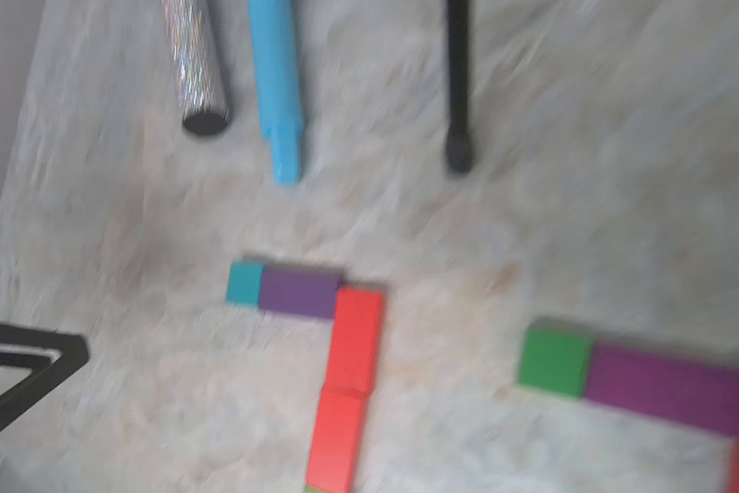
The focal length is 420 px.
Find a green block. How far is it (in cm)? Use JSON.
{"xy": [554, 365], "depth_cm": 21.5}
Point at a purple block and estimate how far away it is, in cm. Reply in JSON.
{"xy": [691, 394], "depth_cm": 19.0}
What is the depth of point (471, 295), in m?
0.253
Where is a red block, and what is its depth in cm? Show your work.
Position in the image: (342, 407)
Endpoints: (312, 439), (358, 447)
Apparent span = sqrt((358 - 312)^2 + (447 - 439)^2) = 47 px
True span ≈ 3.0 cm
Depth = focal length * true span / apparent span = 420 * 3.0 / 47 = 26.8 cm
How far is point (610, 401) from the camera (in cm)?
20.4
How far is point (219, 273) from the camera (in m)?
0.342
